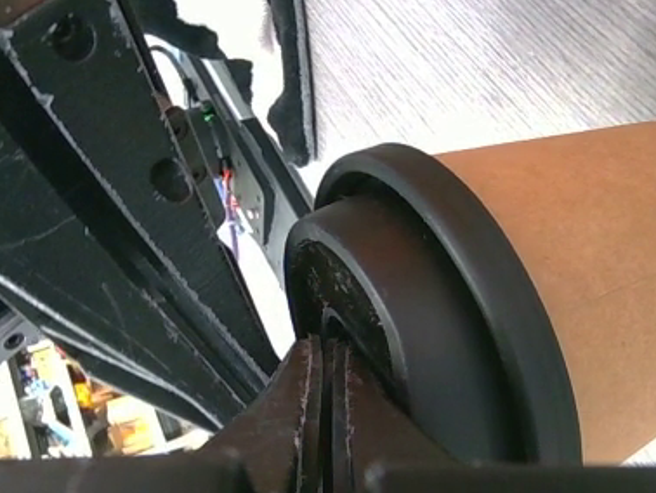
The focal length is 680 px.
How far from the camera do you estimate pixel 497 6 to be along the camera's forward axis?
0.734 ft

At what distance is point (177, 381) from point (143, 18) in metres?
0.300

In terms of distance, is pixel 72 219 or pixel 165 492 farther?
pixel 72 219

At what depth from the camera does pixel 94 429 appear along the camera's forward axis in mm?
3284

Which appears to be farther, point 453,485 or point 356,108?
point 356,108

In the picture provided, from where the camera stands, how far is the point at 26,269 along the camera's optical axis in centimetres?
12.7

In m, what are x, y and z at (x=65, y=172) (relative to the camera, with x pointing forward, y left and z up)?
(0.131, 0.050, 0.014)

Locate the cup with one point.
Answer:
(639, 276)

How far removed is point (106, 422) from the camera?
3.305m

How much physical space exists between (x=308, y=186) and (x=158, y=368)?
0.311 meters

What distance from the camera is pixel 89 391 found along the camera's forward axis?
11.019 feet

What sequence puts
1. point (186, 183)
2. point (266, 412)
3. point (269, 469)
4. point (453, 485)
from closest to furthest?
point (453, 485), point (269, 469), point (266, 412), point (186, 183)

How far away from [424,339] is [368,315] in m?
0.016

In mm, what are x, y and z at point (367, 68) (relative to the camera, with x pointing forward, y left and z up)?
(322, -18, 83)

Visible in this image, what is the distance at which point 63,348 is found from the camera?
0.576 feet

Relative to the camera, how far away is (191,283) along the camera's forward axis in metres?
0.142

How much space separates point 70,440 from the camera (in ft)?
10.705

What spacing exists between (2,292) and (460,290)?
9.9cm
